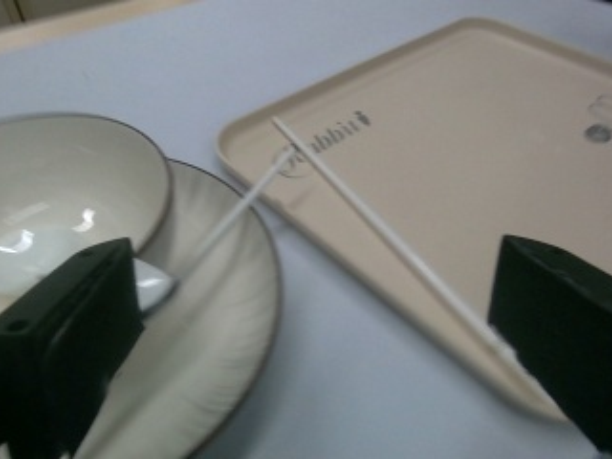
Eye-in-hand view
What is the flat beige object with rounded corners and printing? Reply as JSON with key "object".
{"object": "tray"}

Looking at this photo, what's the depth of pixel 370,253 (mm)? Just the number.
241

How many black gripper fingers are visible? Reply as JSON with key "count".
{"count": 2}

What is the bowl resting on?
A plate

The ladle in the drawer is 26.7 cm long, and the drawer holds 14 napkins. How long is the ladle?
The ladle is 26.7 cm long.

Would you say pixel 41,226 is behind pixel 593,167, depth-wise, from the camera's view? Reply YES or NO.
NO

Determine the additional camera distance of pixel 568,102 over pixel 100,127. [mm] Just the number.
195

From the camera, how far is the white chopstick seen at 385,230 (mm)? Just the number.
253

